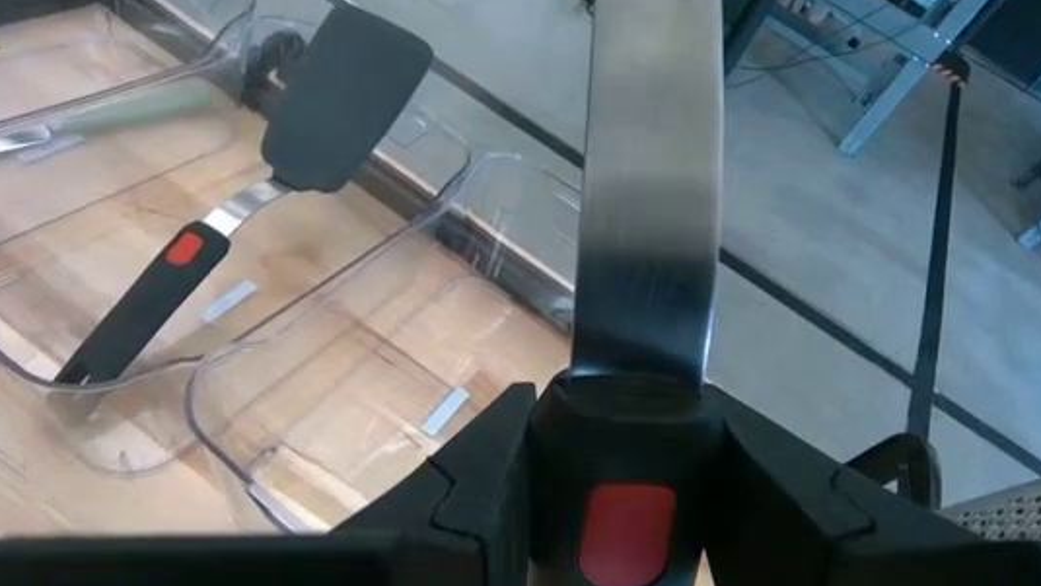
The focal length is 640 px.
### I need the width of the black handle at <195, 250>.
Looks like 2.3 cm.

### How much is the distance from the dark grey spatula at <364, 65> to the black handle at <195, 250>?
Straight line: 15.1 cm.

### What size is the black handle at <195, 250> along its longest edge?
around 9.8 cm

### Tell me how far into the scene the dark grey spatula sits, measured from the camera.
Roughly 39.2 cm from the viewpoint.

